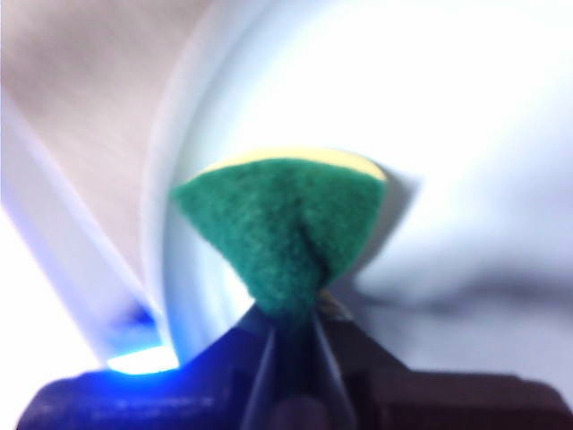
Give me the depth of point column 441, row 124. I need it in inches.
5.7 inches

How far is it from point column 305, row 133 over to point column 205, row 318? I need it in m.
0.094 metres

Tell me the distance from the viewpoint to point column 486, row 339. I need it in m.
0.165 metres

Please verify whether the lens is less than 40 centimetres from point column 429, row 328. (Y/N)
Y

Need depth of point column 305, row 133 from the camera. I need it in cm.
15.2 centimetres

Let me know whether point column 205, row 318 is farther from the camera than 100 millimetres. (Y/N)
Y

